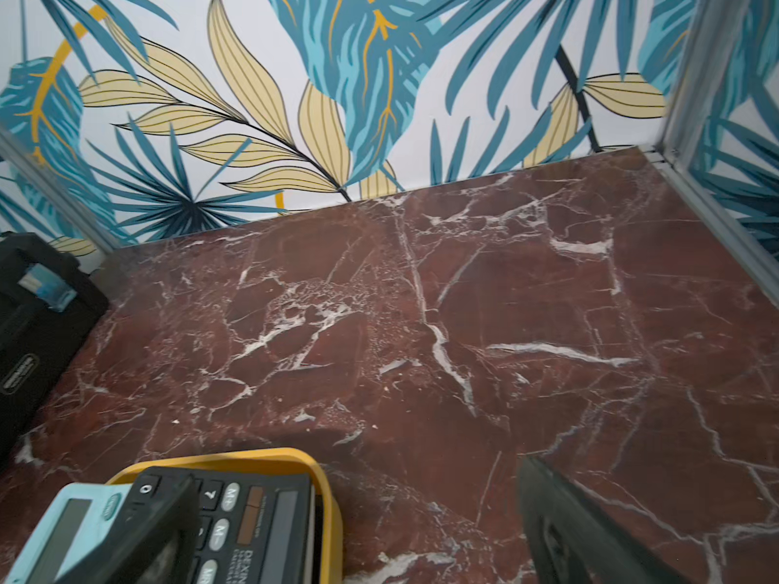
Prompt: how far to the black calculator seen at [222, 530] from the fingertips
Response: 0.19m

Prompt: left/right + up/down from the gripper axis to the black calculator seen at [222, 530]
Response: 0.09m left and 0.15m down

